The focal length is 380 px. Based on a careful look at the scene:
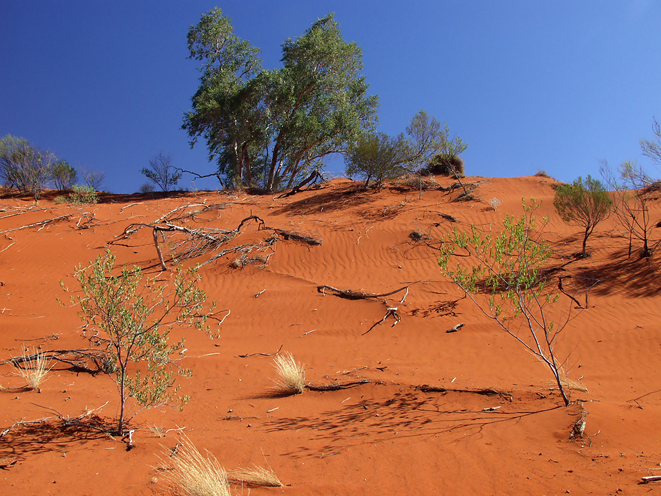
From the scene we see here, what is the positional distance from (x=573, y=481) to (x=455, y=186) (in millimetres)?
15211

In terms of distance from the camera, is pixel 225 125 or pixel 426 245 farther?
pixel 225 125

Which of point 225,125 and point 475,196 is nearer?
point 475,196

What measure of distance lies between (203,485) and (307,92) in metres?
21.3

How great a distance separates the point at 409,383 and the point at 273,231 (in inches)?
346

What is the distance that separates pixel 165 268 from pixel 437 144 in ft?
48.8

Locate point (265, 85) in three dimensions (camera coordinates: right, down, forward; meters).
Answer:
(-3.47, -8.71, 20.62)

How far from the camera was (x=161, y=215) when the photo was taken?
14.7 metres

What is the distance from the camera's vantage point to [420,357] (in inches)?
275

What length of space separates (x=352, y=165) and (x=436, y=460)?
610 inches

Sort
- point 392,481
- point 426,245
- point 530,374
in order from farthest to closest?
1. point 426,245
2. point 530,374
3. point 392,481

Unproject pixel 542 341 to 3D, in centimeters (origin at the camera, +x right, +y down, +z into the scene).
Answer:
(406, 178, 732)

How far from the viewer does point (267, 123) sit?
2196cm

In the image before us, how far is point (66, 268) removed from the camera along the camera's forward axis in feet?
37.3

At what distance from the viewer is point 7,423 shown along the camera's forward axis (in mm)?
4115

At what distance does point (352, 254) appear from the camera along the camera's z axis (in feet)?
41.2

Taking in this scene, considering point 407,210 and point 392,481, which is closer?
point 392,481

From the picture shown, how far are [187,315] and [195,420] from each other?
150 cm

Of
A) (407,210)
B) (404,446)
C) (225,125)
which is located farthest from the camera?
(225,125)

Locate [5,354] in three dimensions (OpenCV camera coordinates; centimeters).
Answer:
(-582, 191, 686)

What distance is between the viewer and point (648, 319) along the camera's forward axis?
25.7 feet

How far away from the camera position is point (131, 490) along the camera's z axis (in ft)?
10.1

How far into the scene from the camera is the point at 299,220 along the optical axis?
48.2 ft
